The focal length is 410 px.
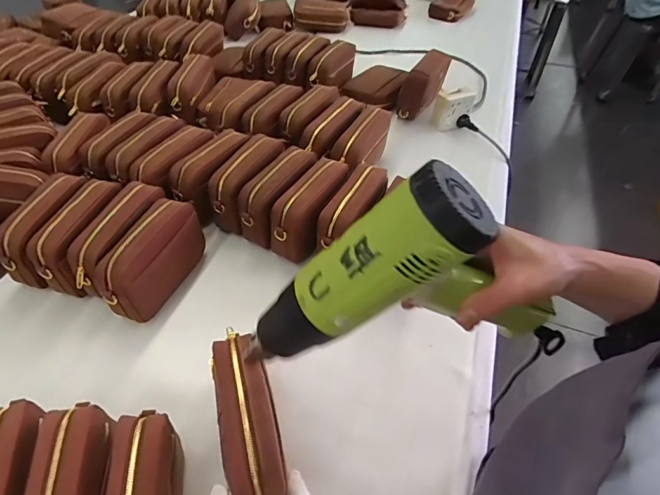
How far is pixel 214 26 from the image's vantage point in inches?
41.24

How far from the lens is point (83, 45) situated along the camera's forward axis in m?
1.03

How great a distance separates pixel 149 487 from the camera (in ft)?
1.27

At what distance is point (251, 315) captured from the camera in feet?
2.26

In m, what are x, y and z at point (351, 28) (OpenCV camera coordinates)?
(0.065, -0.719, 1.350)

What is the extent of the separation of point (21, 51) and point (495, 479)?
3.936 ft

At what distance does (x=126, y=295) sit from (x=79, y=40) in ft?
2.81

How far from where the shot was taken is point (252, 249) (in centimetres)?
73.9

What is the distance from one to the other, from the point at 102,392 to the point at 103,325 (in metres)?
0.11

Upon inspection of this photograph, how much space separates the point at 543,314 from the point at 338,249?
184 mm

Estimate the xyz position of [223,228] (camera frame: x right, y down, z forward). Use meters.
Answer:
(-0.204, -0.037, 0.756)

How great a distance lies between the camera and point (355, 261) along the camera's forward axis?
302 millimetres

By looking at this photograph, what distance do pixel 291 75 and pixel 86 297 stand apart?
0.68m

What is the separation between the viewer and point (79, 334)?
2.005 feet

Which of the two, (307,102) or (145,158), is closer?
(145,158)

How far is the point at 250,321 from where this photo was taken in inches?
27.03

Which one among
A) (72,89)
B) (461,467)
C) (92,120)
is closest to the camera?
(461,467)

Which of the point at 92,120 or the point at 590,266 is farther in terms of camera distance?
the point at 92,120

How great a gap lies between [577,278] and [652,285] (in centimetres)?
6.5

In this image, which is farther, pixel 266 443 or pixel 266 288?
pixel 266 288

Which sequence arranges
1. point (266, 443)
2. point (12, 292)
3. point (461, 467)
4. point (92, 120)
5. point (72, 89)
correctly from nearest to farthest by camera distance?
point (266, 443), point (461, 467), point (12, 292), point (92, 120), point (72, 89)

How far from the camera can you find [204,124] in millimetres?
920

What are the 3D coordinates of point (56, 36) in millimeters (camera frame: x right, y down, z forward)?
(-768, -592, 1070)
